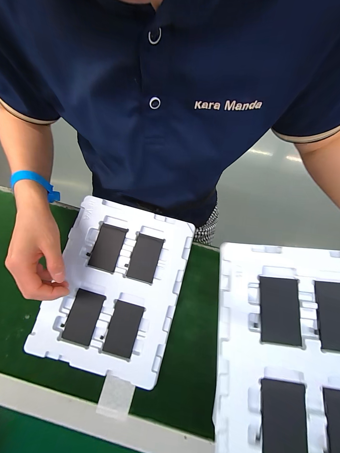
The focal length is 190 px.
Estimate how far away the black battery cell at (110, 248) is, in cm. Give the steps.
Endpoints: (114, 226), (100, 270)
Physical span ≈ 8.5 cm
Span in the image = √((114 - 100)² + (270 - 226)²) = 46 px
Depth = focal length · physical span / span in the image = 190 · 8.5 / 46 = 35.1 cm
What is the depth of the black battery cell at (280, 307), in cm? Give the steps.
Endpoints: (279, 277), (281, 345)
Physical span ≈ 8.8 cm
Span in the image = √((281 - 279)² + (345 - 277)²) = 68 px
Depth = focal length · physical span / span in the image = 190 · 8.8 / 68 = 24.6 cm
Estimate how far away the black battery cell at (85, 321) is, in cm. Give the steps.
Endpoints: (92, 292), (74, 344)
Physical span ≈ 9.4 cm
Span in the image = √((92 - 74)² + (344 - 292)²) = 55 px
Depth = focal length · physical span / span in the image = 190 · 9.4 / 55 = 32.5 cm
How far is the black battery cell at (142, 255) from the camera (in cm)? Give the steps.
Endpoints: (151, 236), (138, 280)
Physical span ≈ 8.4 cm
Span in the image = √((151 - 138)² + (280 - 236)²) = 46 px
Depth = focal length · physical span / span in the image = 190 · 8.4 / 46 = 34.7 cm
